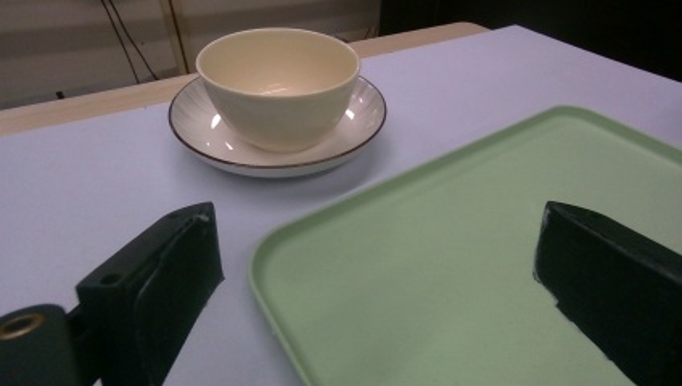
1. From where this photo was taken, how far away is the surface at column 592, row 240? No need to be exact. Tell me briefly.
Roughly 3 inches from the viewpoint.
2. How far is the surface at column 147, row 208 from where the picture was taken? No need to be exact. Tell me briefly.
10 inches.
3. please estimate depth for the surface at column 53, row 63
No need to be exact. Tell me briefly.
The surface at column 53, row 63 sits about 44 inches away.
